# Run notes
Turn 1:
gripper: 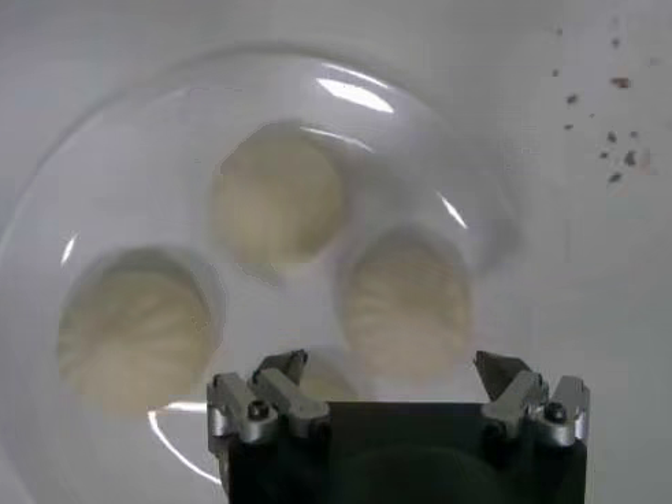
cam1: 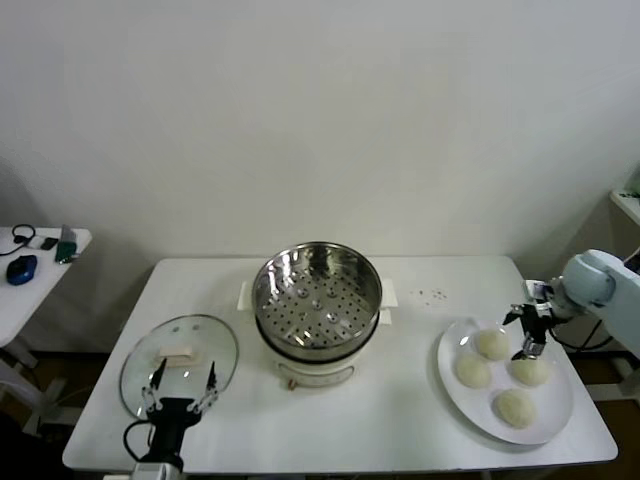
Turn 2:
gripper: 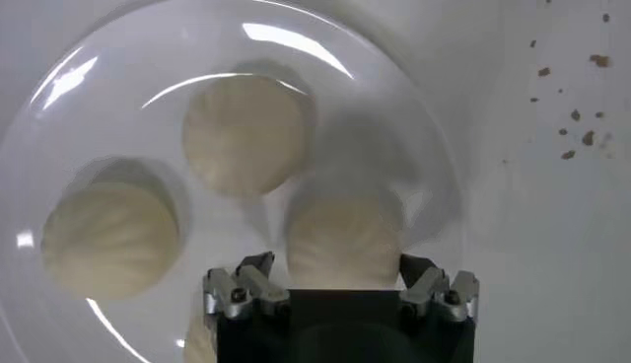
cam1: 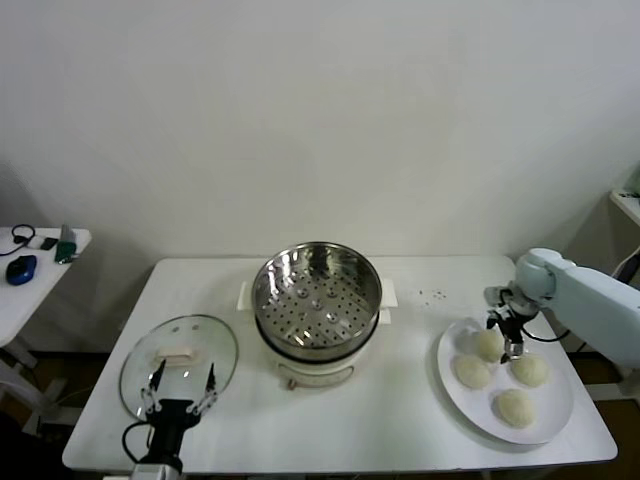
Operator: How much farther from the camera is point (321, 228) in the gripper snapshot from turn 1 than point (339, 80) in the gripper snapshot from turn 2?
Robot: 6.2 cm.
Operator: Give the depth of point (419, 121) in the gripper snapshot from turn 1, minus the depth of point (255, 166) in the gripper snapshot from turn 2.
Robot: 7.0 cm.
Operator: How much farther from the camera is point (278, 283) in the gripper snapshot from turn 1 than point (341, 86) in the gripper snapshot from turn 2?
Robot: 6.0 cm.
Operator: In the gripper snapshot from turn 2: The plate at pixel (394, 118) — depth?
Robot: 22.5 cm.
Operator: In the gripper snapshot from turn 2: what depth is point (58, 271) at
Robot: 19.6 cm.
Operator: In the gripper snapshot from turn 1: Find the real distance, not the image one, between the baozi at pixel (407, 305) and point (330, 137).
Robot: 11.6 cm.
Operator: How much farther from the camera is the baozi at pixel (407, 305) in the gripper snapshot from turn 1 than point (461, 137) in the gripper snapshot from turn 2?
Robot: 4.5 cm.
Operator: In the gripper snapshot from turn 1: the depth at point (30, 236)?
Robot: 26.3 cm.
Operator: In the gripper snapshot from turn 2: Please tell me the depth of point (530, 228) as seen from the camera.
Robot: 24.7 cm.
